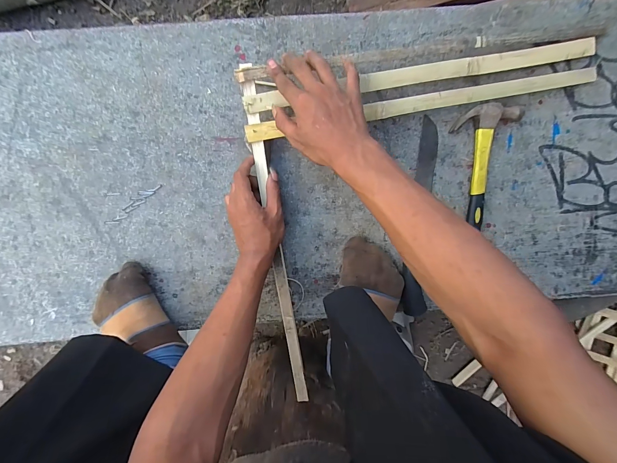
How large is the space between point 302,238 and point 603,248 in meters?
0.48

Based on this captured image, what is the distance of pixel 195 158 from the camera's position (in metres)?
0.44

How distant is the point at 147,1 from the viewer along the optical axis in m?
0.65

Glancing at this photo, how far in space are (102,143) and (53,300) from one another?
0.851 feet

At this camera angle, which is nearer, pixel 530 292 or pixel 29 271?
pixel 530 292

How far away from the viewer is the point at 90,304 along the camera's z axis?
1.559ft

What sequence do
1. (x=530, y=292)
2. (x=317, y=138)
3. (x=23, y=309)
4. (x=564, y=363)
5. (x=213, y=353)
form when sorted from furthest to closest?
(x=23, y=309) > (x=317, y=138) > (x=213, y=353) > (x=530, y=292) > (x=564, y=363)

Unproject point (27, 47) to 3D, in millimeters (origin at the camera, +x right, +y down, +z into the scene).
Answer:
(-383, -251, 409)

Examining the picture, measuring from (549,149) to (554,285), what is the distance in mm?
216

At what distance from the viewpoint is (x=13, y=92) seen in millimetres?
417

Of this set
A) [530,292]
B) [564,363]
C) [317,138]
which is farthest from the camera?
[317,138]

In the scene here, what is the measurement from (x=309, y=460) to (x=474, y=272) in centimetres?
39.0

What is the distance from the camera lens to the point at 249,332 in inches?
13.87

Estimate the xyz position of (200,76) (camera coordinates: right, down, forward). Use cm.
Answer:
(-15.3, -22.1, 42.6)

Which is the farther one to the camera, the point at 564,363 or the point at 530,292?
the point at 530,292

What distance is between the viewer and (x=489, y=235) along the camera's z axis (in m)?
0.47

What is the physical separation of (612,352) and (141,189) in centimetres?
118.0

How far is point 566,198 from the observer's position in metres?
0.46

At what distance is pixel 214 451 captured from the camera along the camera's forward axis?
0.27 metres

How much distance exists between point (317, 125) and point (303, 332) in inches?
23.40

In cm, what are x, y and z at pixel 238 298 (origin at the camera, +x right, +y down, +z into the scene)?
(-8.4, 8.0, 36.0)

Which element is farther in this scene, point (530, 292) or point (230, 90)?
point (230, 90)

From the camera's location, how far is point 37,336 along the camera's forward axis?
1.565ft
